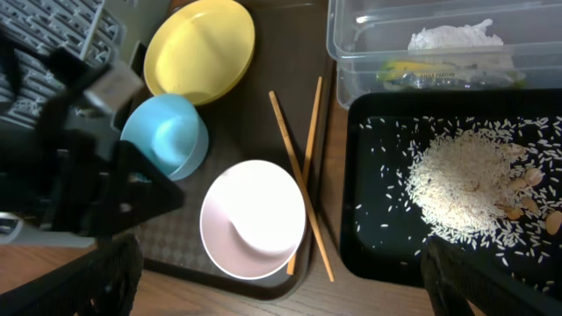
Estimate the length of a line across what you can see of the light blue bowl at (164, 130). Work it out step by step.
Physical size ≈ 11.5 cm
Opposite edges: (138, 107), (202, 159)
Size in pixels = √((202 − 138)² + (159 − 107)²) = 82 px
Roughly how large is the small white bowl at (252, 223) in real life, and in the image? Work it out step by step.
Physical size ≈ 11.9 cm
Opposite edges: (252, 161), (252, 278)
Size in pixels = 278 − 161 = 117 px
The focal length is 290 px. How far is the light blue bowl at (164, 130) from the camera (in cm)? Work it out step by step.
Depth = focal length × physical size / size in pixels = 290 × 11.5 / 82 = 40.7 cm
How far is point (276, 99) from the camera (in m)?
0.37
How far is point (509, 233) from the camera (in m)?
0.26
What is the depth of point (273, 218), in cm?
32.9
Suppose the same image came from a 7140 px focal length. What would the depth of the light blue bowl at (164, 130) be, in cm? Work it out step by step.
Depth = focal length × physical size / size in pixels = 7140 × 11.5 / 82 = 1001.3 cm
